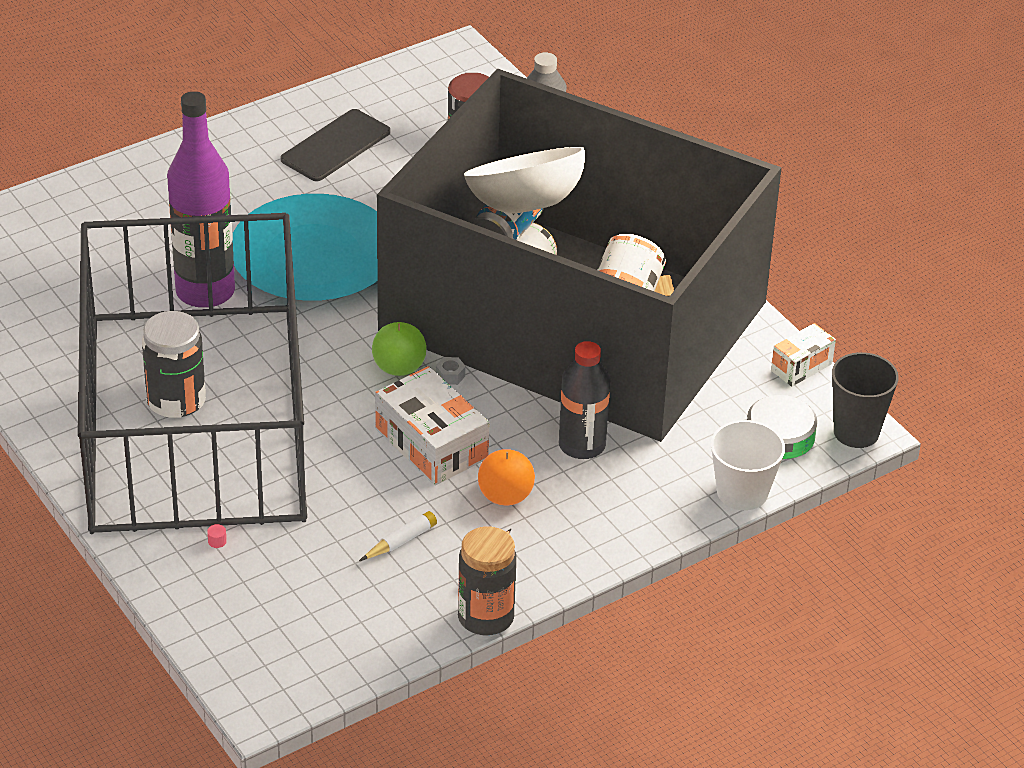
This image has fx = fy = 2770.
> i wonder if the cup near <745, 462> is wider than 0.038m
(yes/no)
Yes
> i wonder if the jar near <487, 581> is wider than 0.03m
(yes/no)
Yes
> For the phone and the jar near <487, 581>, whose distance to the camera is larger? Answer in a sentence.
I'd go with the phone.
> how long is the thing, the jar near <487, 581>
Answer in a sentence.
It measures roughly 0.13m.
